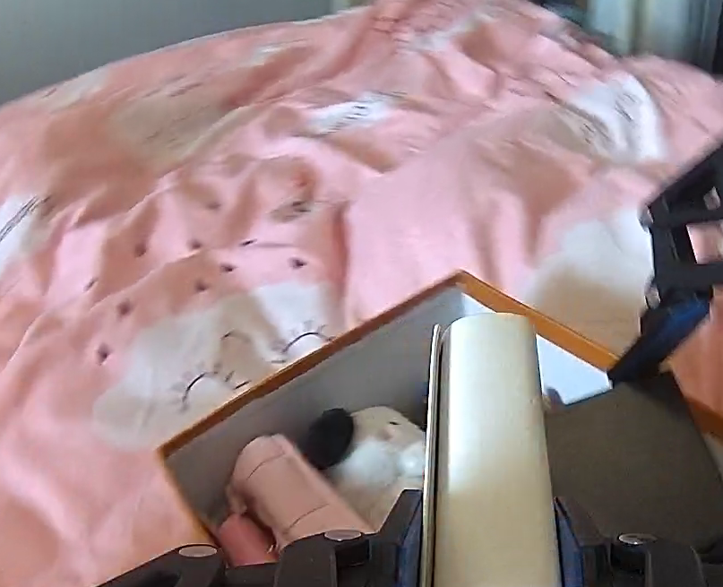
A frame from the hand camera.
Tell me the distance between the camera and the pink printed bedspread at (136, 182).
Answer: 80.0 centimetres.
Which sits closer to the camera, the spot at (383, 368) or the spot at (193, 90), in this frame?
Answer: The spot at (383, 368).
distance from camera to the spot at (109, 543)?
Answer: 37.4 centimetres.
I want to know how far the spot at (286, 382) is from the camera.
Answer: 36.6 centimetres.
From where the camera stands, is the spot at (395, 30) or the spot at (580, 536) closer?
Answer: The spot at (580, 536).
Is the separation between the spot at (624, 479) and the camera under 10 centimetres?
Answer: Nope.
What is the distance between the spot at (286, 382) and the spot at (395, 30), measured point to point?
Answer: 102.2 centimetres.
